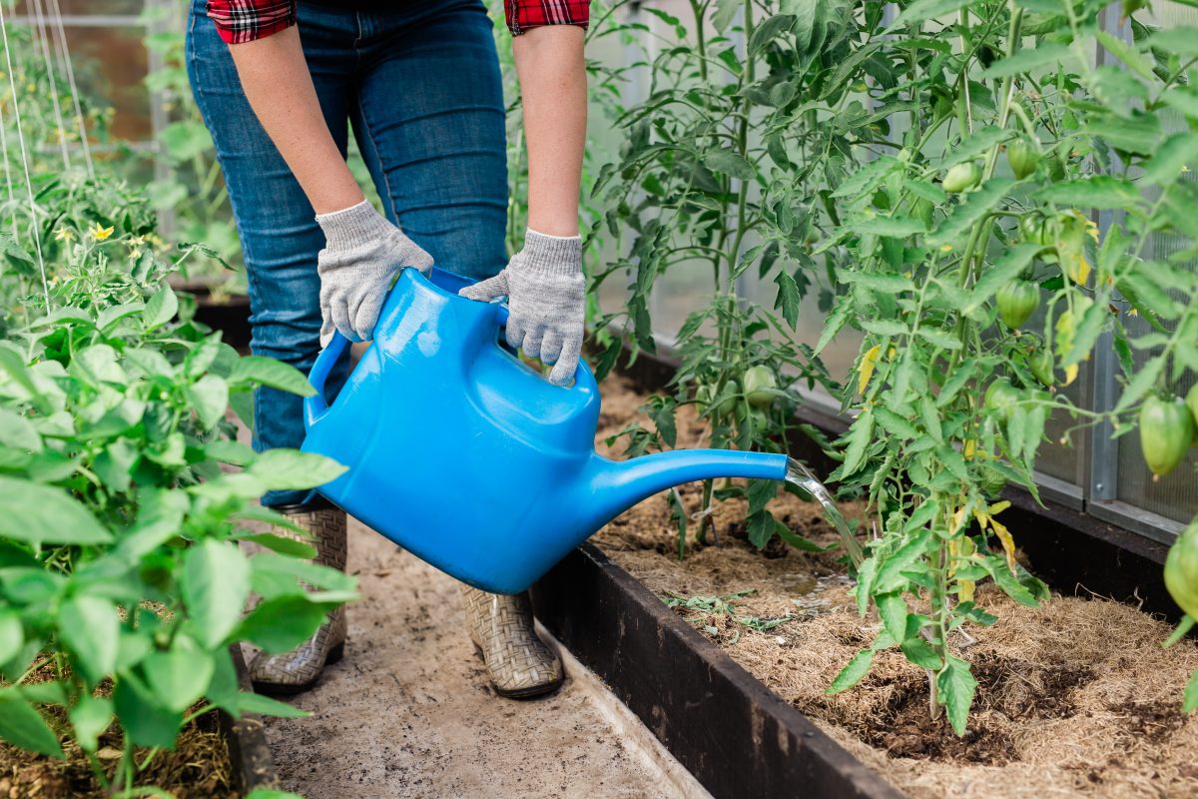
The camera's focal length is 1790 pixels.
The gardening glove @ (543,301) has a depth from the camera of 218.9 centimeters.
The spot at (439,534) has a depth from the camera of 215.0 centimeters.
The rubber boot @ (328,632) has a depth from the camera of 252.4 centimeters.
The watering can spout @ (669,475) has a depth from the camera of 216.2 centimeters.
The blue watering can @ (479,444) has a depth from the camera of 212.2 centimeters.
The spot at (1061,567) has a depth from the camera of 248.0 centimeters.
